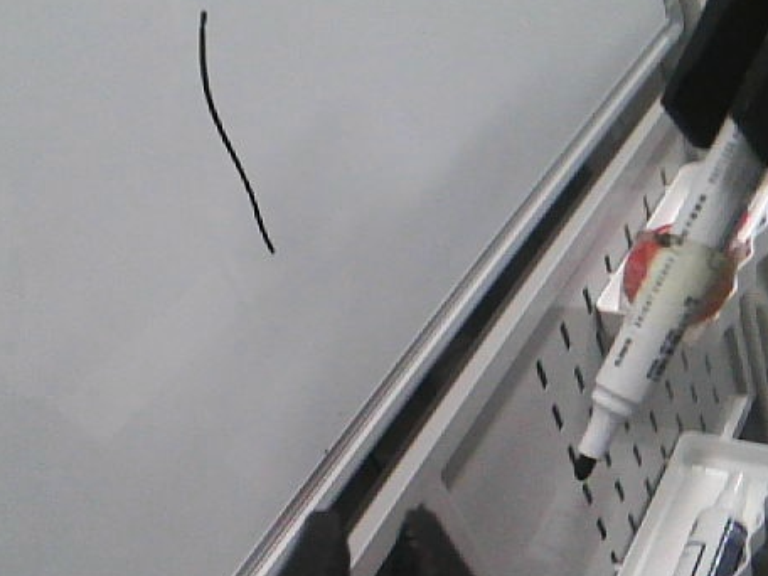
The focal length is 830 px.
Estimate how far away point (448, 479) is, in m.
0.474
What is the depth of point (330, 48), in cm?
37.1
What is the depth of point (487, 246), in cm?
48.1
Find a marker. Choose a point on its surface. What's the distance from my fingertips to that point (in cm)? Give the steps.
Where the fingertips would meet: pixel (366, 571), depth ≈ 11.6 cm
Marker: pixel (681, 277), depth ≈ 20.6 cm
Ahead = object depth − fingertip depth = 20.6 − 11.6 = 9.0 cm
Right of the fingertips ≈ 7.7 cm
Down from the fingertips ≈ -4.7 cm
Straight-line distance = √(ahead² + right² + down²) = √(9.0² + 7.7² + (-4.7)²) = 12.7 cm
